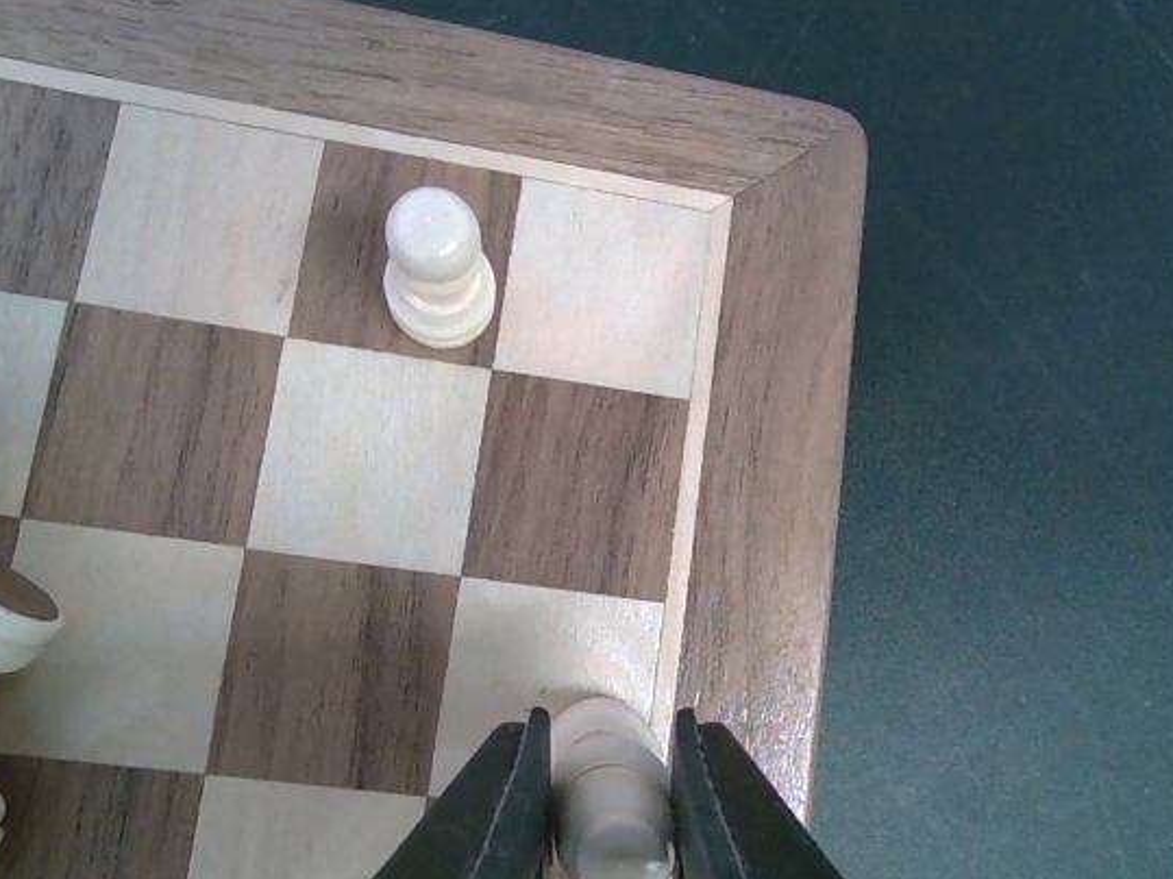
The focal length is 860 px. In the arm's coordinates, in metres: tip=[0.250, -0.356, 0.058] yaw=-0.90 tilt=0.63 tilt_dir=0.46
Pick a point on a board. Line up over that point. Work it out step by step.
Board: pixel (327, 542)
Spot straight below the gripper: (614, 767)
Offset right in the picture ≈ -0.037 m
Offset up in the picture ≈ 0.027 m
Picture right, in the arm's axes = (cos(yaw), sin(yaw)) = (cos(-0.90), sin(-0.90)) = (0.622, -0.783)
Picture up, in the arm's axes = (-sin(yaw), cos(yaw)) = (0.783, 0.622)
Move = offset right × picture right + offset up × picture up = -0.037 × (0.622, -0.783) + 0.027 × (0.783, 0.622) = (-0.002, 0.046) m
Goal = tip + move = (0.250, -0.356) + (-0.002, 0.046) = (0.248, -0.310) m
Distance to move = √((-0.002)² + 0.046²) = 0.046 m
Lined up to begin with (within 0.02 m)? 0.046 ≥ 0.02, so no
